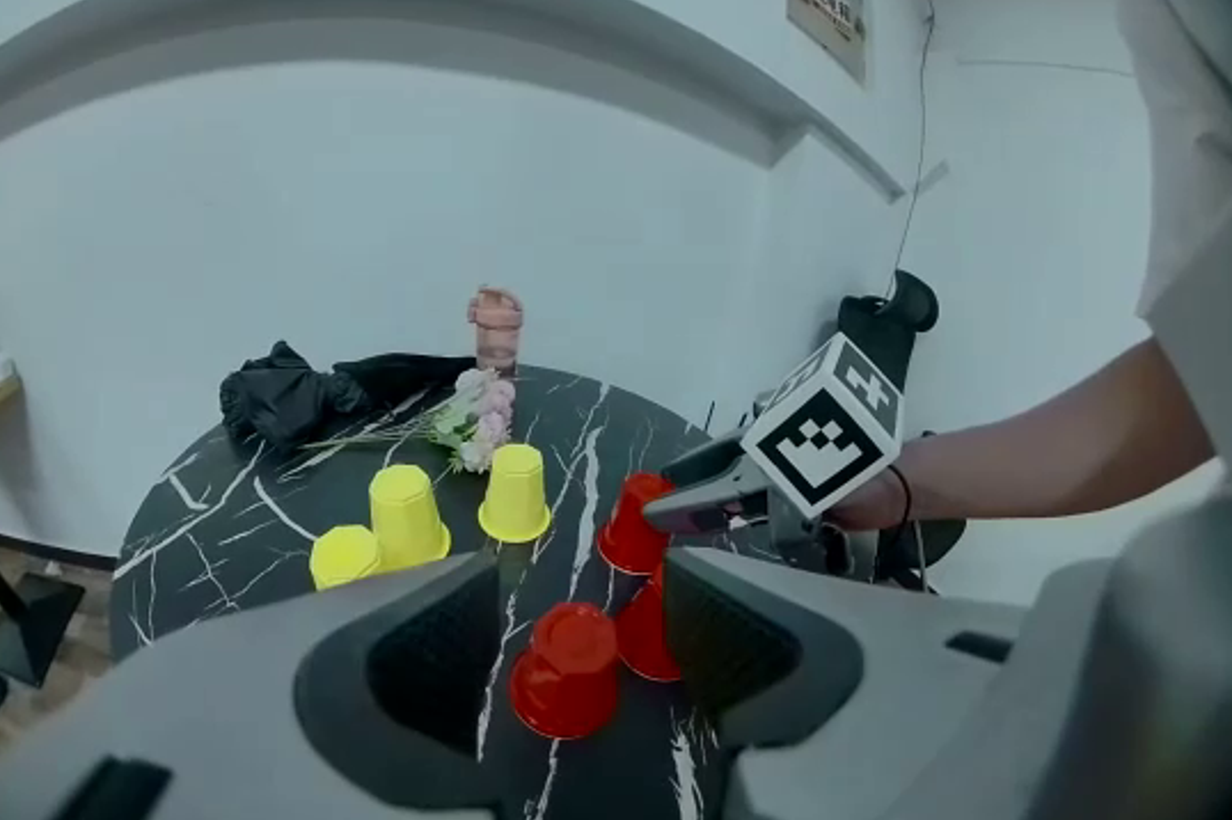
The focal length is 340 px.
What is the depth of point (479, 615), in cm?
9.3
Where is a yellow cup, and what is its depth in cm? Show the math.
Location: (511, 516)
Endpoints: (486, 493), (543, 493)
Size in the image = 543 - 486 = 57 px
Real size ≈ 5.4 cm
Depth = focal length × real size / size in the image = 340 × 5.4 / 57 = 32.2 cm
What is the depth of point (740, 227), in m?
0.892
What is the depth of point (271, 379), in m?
0.374
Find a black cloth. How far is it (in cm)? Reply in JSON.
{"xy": [278, 397], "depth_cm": 36.1}
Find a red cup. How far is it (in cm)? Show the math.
Location: (628, 543)
Endpoints: (615, 511), (668, 537)
Size in the image = √((668 - 615)² + (537 - 511)²) = 59 px
Real size ≈ 5.3 cm
Depth = focal length × real size / size in the image = 340 × 5.3 / 59 = 30.5 cm
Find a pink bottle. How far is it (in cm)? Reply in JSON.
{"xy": [495, 312], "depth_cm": 57.1}
